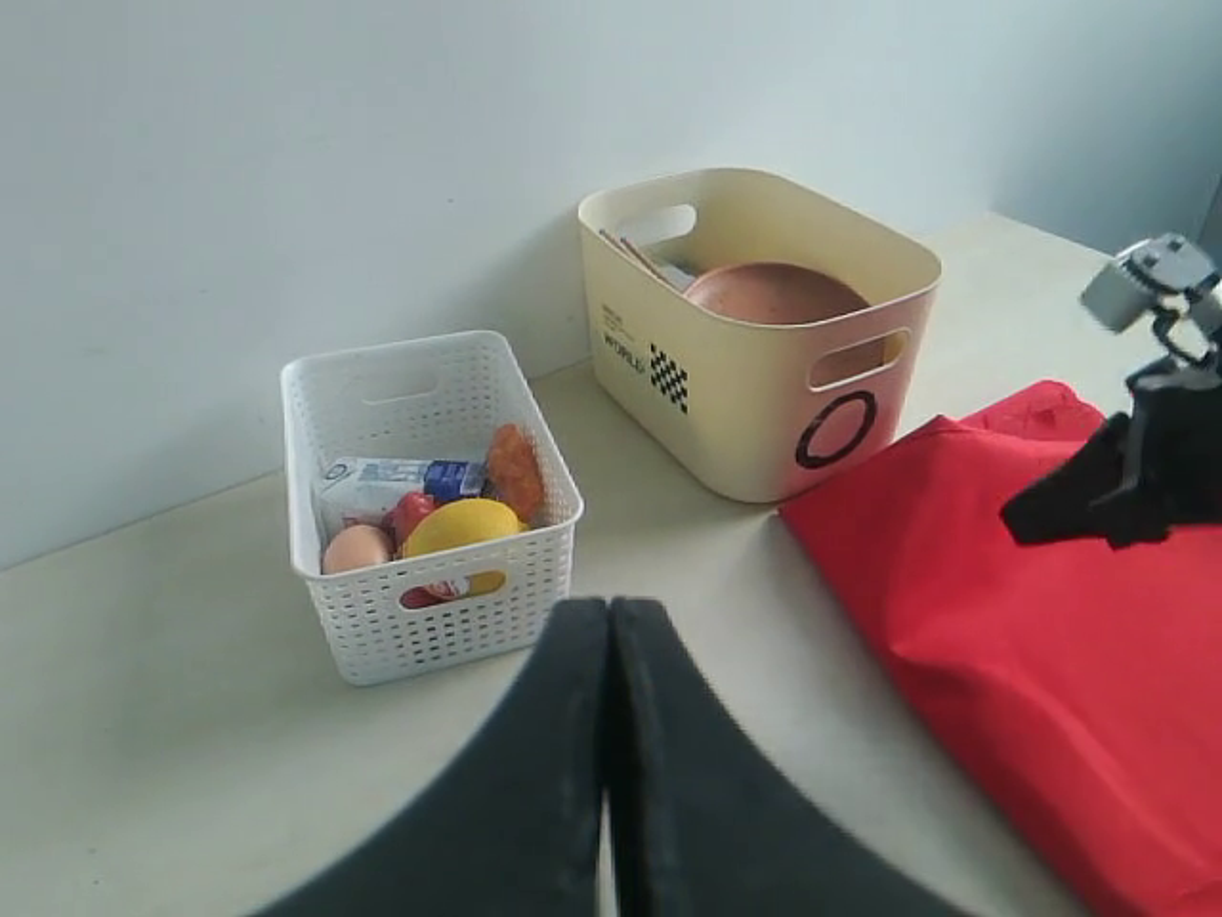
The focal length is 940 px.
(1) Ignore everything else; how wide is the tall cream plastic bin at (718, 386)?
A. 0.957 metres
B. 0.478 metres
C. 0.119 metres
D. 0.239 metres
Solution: D
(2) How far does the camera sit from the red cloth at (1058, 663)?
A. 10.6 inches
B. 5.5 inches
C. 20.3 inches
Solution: C
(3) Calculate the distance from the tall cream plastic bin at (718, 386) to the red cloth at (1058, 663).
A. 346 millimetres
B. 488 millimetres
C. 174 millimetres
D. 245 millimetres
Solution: D
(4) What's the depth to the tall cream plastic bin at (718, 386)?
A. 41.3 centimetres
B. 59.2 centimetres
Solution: B
